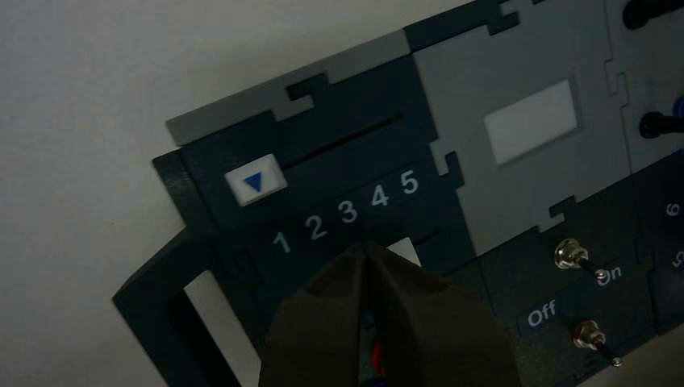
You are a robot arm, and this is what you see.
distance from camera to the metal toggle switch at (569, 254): 17.9 cm.
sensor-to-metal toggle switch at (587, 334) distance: 19.2 cm.
